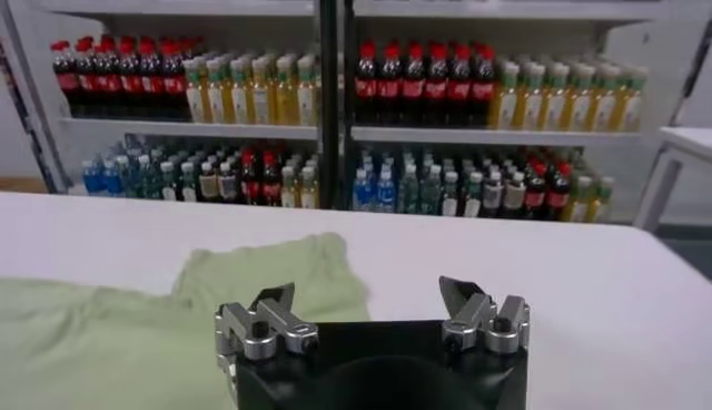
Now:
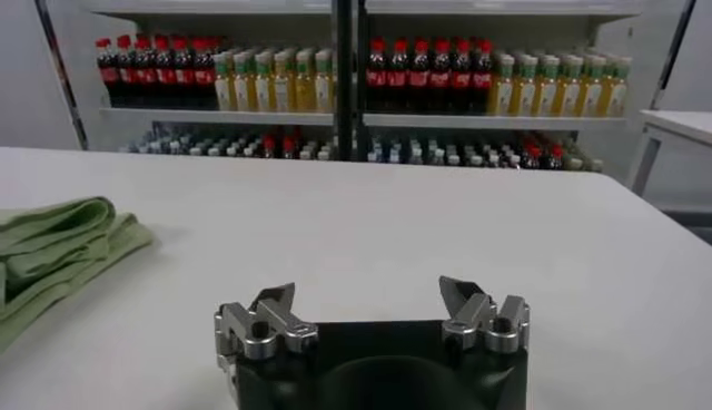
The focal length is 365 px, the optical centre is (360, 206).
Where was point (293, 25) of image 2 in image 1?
[275, 26]
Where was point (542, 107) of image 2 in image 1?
[548, 121]
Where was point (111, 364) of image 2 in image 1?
out of view
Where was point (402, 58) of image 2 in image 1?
[394, 65]
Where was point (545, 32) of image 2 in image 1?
[550, 37]
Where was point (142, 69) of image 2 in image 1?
[105, 76]
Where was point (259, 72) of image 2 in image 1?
[236, 81]
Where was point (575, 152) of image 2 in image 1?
[582, 167]
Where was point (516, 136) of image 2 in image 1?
[519, 150]
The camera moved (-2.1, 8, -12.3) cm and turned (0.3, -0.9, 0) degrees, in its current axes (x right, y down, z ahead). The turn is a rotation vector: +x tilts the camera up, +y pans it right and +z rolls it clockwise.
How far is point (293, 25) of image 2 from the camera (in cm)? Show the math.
Match in image 1: (275, 26)
Lens distortion: small
Corrected for the turn = (275, 26) rotated by (-0.3, 0.9, 0) degrees = (281, 29)
Disparity in x = 281 − 293 = -12 px
Pixels from centre = 281 − 360 = -79 px
Depth = (focal length × move right − pixels from centre × move ahead) / disparity = (365 × (-2.1) − (-79) × (-12.3)) / (-12) = (-766.5 − 971.7) / (-12) = -1738.2 / (-12) = 144.8 cm
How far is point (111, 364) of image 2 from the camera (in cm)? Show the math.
Match in image 1: out of view, so can't triangulate
Depth ≈ 26.1 cm
